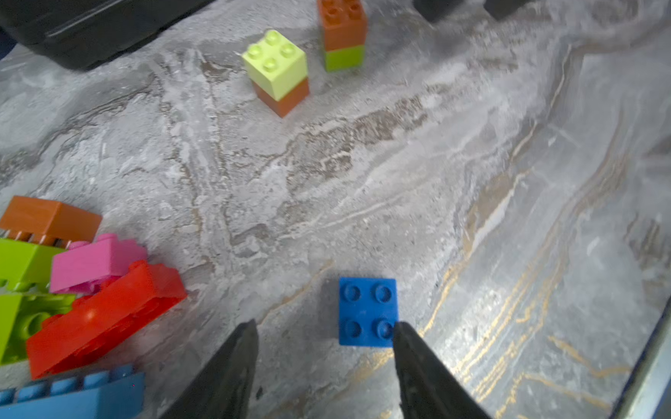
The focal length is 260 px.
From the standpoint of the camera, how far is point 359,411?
0.144 metres

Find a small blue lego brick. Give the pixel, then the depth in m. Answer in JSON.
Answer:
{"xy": [368, 311], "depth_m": 0.138}

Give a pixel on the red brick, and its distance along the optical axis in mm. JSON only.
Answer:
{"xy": [101, 317], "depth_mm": 127}

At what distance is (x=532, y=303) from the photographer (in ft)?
0.518

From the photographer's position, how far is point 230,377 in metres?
0.072

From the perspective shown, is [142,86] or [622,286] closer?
[622,286]

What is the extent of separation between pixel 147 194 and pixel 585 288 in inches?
11.34

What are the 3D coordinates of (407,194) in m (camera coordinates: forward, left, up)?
(0.177, -0.049, 0.010)

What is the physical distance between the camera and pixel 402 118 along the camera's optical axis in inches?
7.66

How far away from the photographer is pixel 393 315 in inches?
5.41

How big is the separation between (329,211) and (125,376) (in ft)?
0.461

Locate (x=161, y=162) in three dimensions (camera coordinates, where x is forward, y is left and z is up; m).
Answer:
(0.186, 0.132, 0.034)

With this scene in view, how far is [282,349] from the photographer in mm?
152

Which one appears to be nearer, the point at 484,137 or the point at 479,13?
the point at 484,137

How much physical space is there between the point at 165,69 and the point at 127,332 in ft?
0.642

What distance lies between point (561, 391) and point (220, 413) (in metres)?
0.172

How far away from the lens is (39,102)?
204 millimetres

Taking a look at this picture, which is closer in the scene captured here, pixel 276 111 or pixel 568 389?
pixel 568 389

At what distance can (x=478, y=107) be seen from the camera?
0.643 feet
